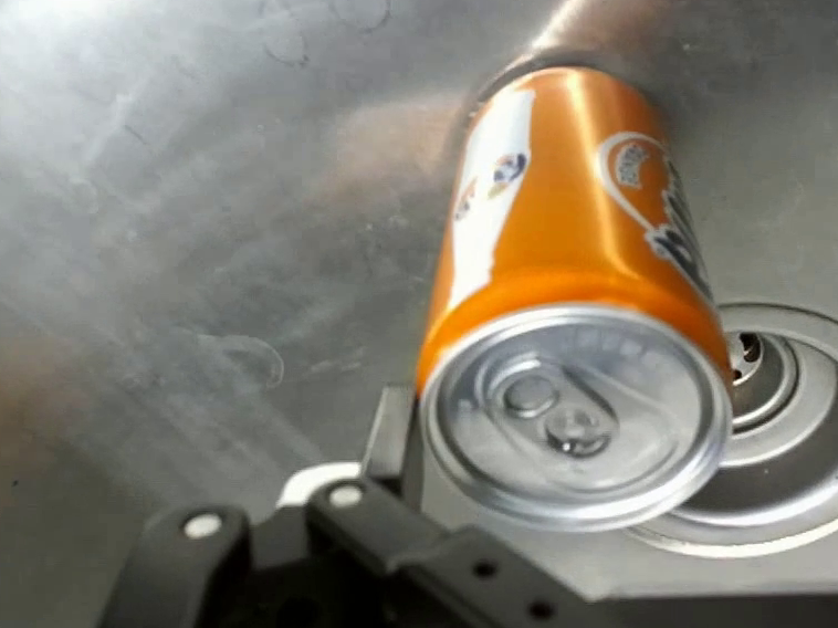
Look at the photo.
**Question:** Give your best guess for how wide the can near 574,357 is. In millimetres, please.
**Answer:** About 50 millimetres.

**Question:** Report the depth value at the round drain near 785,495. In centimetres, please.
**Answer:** Somewhere near 30.4 centimetres.

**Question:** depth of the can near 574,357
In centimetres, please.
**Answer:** The depth is 13.6 centimetres.

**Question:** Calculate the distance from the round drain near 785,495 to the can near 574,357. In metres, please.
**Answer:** Straight line: 0.204 metres.

